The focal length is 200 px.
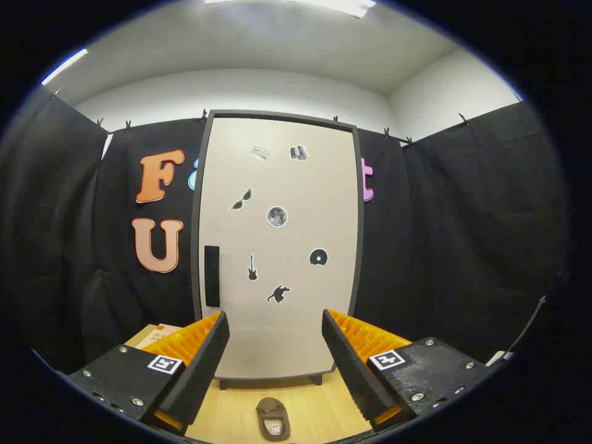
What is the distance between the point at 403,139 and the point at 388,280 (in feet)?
3.55

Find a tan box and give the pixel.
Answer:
[156, 335]

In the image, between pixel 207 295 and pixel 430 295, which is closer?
pixel 207 295

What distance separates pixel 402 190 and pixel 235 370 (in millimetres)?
1258

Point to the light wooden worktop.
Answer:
(316, 407)

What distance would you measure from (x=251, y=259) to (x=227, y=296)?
10.1 cm

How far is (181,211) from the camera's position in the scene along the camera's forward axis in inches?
31.48

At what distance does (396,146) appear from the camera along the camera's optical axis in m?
1.12

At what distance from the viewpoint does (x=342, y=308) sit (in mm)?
400

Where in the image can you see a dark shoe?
(274, 420)

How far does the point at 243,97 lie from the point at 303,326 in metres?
1.33

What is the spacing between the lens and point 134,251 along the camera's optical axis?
74.6 centimetres

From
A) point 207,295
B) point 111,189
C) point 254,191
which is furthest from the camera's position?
point 111,189

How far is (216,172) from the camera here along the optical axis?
366 millimetres

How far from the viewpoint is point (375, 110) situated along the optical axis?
1.22m

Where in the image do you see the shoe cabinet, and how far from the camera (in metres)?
(278, 333), 0.368 metres

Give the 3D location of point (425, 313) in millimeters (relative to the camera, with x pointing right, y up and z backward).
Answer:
(694, -522, -781)

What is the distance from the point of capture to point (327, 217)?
0.41m

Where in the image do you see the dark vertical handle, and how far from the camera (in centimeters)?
[211,275], 32.8 centimeters

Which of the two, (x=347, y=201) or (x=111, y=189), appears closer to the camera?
(x=347, y=201)

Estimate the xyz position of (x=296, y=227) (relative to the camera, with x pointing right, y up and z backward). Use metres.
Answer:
(0.001, -0.012, -0.394)

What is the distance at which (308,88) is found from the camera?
3.633ft
